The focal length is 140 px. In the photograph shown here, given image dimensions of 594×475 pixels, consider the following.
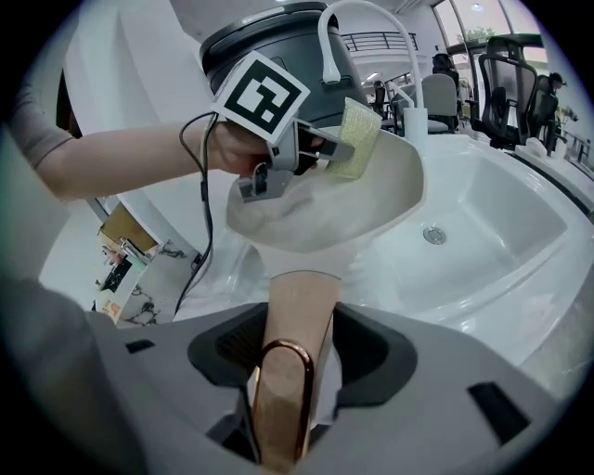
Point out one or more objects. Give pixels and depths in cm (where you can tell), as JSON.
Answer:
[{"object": "scrubber", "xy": [355, 139], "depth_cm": 18.7}, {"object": "pan", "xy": [325, 218]}]

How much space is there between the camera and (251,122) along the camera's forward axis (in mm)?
99

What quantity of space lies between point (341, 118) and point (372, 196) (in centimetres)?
38.5

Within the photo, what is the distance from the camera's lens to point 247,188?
6.81 inches

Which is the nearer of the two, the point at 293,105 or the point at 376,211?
the point at 293,105

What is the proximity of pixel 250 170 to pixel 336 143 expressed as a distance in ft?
0.38

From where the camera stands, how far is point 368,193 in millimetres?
236

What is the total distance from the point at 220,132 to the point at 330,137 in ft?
0.42

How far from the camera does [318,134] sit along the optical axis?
0.467 feet

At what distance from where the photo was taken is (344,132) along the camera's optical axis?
17.8 centimetres

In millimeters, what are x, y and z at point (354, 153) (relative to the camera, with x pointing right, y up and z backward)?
(88, 134, -199)

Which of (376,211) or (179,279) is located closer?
(376,211)

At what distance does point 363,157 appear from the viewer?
0.21 metres

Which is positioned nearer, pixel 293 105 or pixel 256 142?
pixel 293 105

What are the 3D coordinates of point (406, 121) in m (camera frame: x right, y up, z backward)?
(0.243, 0.262, -0.220)

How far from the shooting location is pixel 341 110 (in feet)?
1.25

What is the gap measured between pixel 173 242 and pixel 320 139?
0.57m

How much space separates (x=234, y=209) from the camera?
20.6cm
